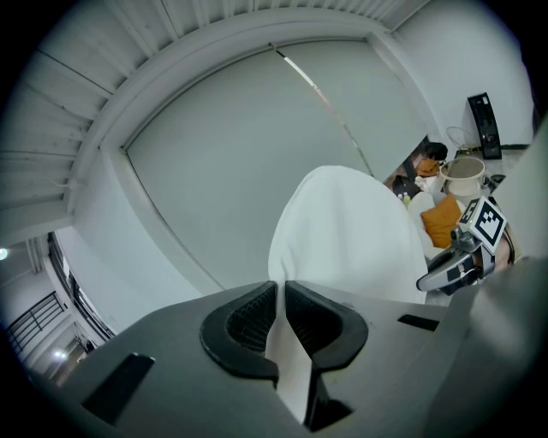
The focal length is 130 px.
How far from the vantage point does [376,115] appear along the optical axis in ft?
2.98

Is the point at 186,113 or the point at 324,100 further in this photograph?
the point at 324,100

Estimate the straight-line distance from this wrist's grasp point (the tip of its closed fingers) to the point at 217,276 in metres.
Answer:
1.11

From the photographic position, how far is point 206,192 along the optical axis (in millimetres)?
860

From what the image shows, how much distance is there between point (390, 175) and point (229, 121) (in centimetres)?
154.5

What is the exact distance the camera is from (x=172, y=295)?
2.480ft

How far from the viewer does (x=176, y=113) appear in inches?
27.90

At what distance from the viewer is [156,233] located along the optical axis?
2.403ft

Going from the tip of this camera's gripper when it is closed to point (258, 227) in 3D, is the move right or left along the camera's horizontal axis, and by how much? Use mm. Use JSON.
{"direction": "left", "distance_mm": 146}

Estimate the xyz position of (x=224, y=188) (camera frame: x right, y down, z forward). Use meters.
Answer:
(-0.369, -0.206, 0.872)

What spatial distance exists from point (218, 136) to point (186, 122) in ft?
1.04

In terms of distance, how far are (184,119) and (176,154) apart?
292mm

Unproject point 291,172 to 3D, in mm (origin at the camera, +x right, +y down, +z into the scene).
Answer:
(107, -329, 907)

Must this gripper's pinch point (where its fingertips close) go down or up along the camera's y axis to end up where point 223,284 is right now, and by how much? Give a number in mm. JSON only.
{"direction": "down", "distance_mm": 526}

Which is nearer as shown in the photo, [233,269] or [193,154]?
[193,154]

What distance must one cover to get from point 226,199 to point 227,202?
0.02 metres

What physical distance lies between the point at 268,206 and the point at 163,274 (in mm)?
929

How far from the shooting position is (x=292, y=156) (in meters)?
0.89

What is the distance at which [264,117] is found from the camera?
0.81 meters

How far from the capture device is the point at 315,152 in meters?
0.90

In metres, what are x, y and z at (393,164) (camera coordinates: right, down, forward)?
(1.180, -0.538, 0.995)

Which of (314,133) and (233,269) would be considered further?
(233,269)

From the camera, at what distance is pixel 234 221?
0.92 meters

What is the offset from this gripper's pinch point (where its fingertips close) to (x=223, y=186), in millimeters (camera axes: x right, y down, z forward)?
(-383, -272, 759)

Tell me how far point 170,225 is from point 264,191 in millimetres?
793
